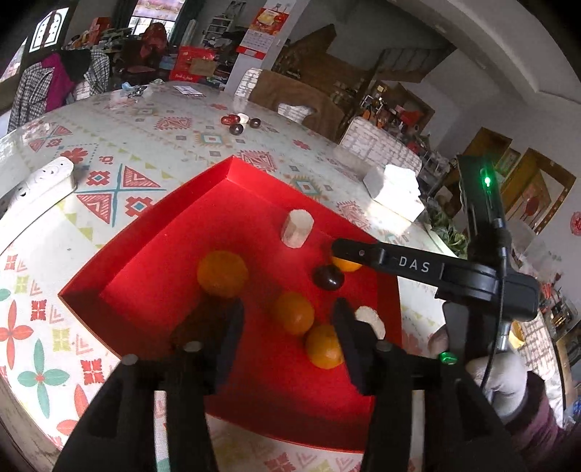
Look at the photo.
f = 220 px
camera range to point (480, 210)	10.2 centimeters
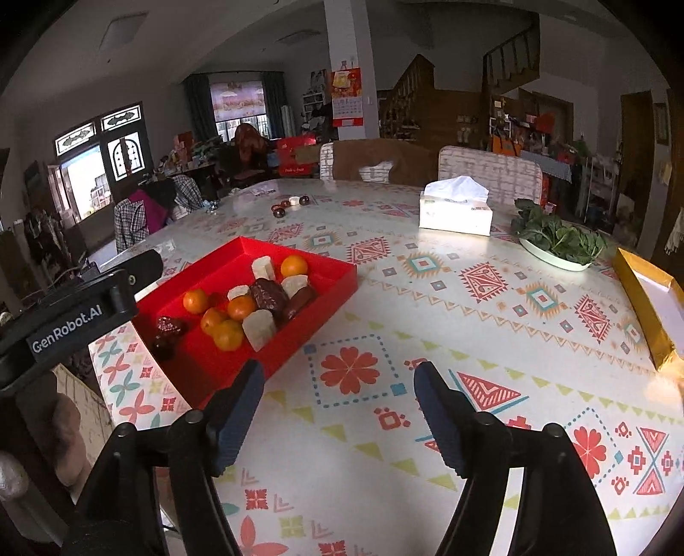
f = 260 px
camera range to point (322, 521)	12.3 centimeters
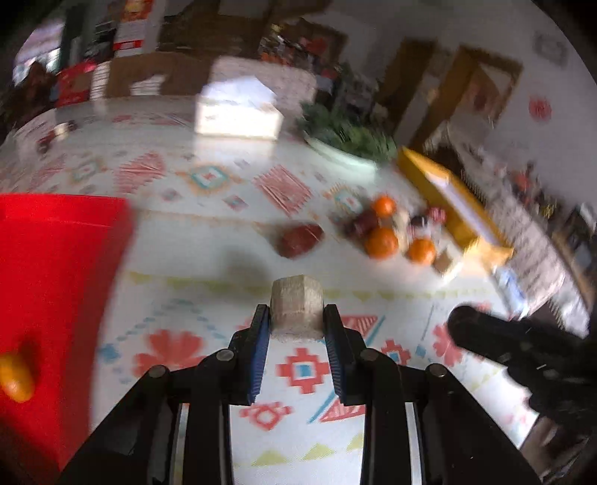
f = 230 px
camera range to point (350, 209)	28.0 centimeters
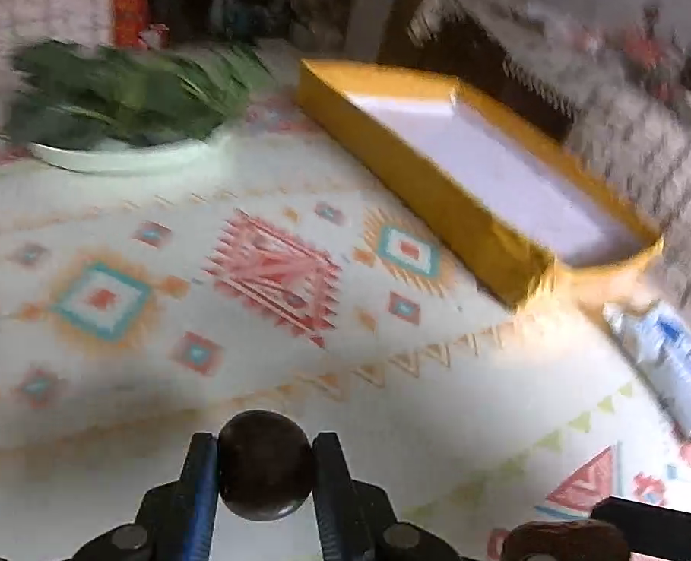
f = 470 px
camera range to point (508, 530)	16.4 centimeters
